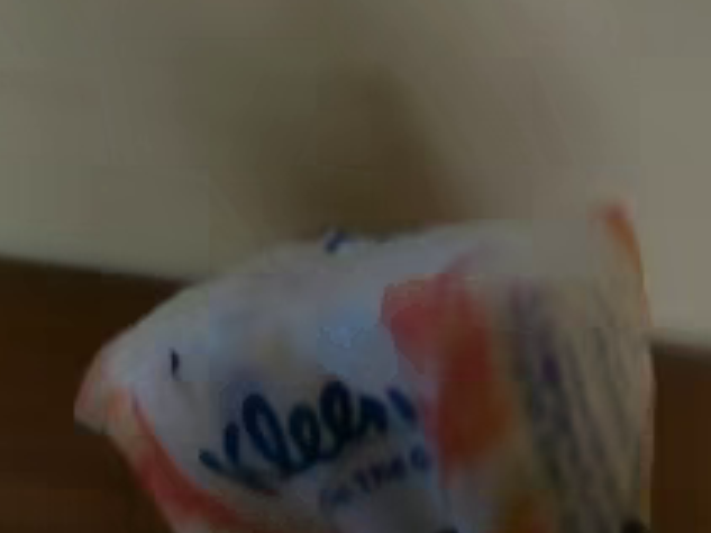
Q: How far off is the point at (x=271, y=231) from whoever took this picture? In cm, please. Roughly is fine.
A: Close to 22 cm.
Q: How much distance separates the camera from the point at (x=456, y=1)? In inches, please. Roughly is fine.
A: 7 in or so.
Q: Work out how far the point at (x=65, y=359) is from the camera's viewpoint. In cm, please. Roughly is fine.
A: Roughly 23 cm from the viewpoint.
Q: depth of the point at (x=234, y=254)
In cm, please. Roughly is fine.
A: 23 cm, roughly.
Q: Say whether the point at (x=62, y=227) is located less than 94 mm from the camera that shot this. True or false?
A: false
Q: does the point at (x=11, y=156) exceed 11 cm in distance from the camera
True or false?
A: true
